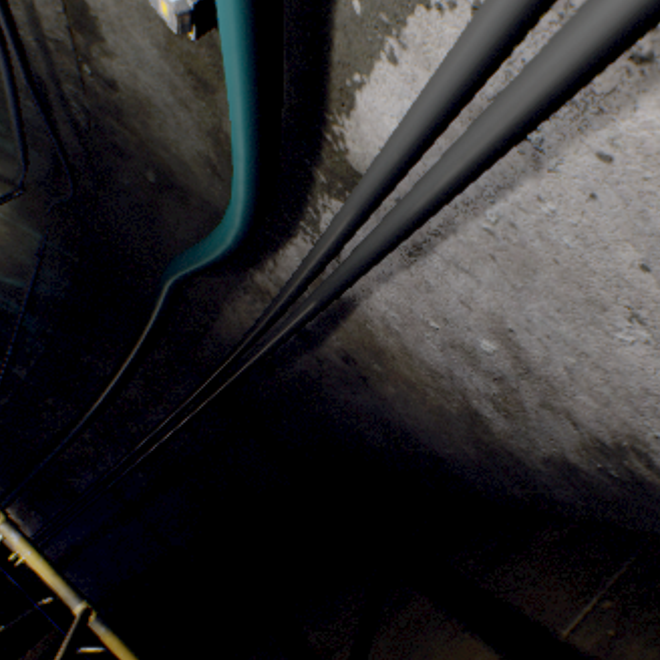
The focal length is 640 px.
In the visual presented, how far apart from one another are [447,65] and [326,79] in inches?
20.6

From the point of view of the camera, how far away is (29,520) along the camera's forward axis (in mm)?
6866

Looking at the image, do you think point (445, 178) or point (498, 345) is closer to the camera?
point (445, 178)

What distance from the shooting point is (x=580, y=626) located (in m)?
1.53

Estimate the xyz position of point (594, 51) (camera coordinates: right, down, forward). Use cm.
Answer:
(29, -30, 70)

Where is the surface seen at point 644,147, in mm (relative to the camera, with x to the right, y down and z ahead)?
(424, -241, 853)

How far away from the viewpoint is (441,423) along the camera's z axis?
7.66 ft

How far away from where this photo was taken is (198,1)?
1418 millimetres

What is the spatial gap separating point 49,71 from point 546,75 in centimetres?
239

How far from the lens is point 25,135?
288 cm

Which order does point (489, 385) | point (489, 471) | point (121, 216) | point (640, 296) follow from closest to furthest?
point (640, 296), point (489, 385), point (489, 471), point (121, 216)

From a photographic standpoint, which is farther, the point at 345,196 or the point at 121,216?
the point at 121,216

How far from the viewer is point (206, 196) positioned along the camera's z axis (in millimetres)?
2594

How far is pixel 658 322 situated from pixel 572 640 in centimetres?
90

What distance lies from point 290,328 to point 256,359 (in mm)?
583

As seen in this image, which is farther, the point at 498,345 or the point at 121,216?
the point at 121,216

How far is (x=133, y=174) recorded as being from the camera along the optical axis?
2952mm

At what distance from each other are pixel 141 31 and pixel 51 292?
317 centimetres

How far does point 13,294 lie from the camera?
16.2 feet

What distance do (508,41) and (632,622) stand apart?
1297 mm

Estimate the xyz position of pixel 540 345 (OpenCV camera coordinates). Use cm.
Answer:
(49, 4, 145)

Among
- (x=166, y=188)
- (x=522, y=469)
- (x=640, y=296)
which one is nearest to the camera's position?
(x=640, y=296)

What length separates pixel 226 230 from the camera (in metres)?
2.20
